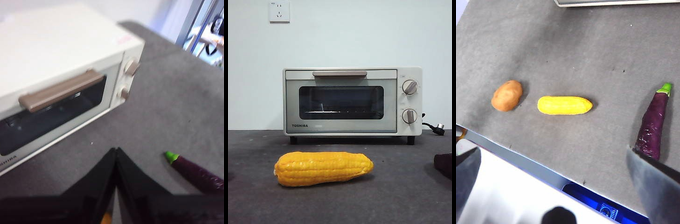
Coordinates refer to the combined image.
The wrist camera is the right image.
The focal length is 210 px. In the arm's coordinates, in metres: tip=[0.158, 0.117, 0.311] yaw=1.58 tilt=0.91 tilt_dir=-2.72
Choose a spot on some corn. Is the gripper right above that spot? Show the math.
Corn: at (565, 105)
Where the gripper would land: (635, 195)
Error right in the image ≈ -0.112 m
Error up in the image ≈ 0.181 m
Image right, in the arm's axes = (cos(yaw), sin(yaw)) = (cos(1.58), sin(1.58)) = (-0.009, 1.000)
Image up, in the arm's axes = (-sin(yaw), cos(yaw)) = (-1.000, -0.009)
Move = error right * image right + error up * image up = -0.112 * (-0.009, 1.000) + 0.181 * (-1.000, -0.009) = (-0.180, -0.114) m
New position = tip + move = (0.158, 0.117) + (-0.180, -0.114) = (-0.022, 0.003) m
Length of the move = sqrt((-0.180)^2 + (-0.114)^2) = 0.213 m
Lined up (within 0.02 m)? 0.213 >= 0.02, so no
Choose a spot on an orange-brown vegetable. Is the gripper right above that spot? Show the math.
Orange-brown vegetable: at (507, 95)
Where the gripper would land: (635, 195)
Error right in the image ≈ -0.270 m
Error up in the image ≈ 0.239 m
Image right, in the arm's axes = (cos(yaw), sin(yaw)) = (cos(1.58), sin(1.58)) = (-0.009, 1.000)
Image up, in the arm's axes = (-sin(yaw), cos(yaw)) = (-1.000, -0.009)
Move = error right * image right + error up * image up = -0.270 * (-0.009, 1.000) + 0.239 * (-1.000, -0.009) = (-0.237, -0.272) m
New position = tip + move = (0.158, 0.117) + (-0.237, -0.272) = (-0.079, -0.155) m
Length of the move = sqrt((-0.237)^2 + (-0.272)^2) = 0.361 m
Lined up (within 0.02 m)? 0.361 >= 0.02, so no
